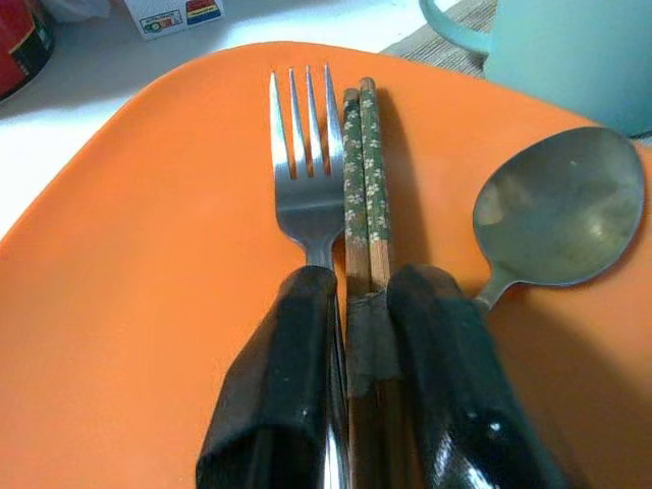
the orange plate @ x=153, y=255 depth (from camera) = 5.1 inches
the spoon @ x=564, y=209 z distance from camera = 4.8 inches
the point at x=6, y=328–the fork @ x=304, y=164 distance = 4.0 inches
camera range to the fork @ x=304, y=164 = 5.4 inches
